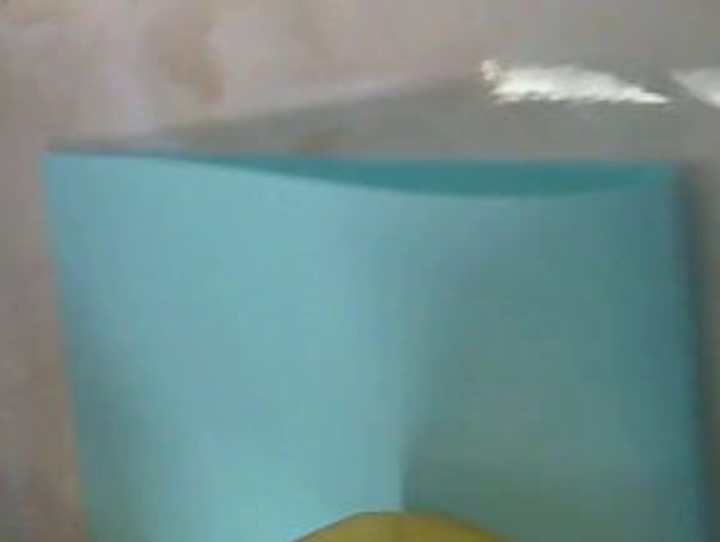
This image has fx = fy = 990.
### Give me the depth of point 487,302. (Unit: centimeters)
About 8.3cm.

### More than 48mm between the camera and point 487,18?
Yes.

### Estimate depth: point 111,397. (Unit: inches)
About 5.1in.

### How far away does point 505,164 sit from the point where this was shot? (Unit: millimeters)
About 84mm.

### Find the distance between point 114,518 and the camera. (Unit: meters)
About 0.136m.

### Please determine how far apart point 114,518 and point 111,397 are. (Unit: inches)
About 0.7in.

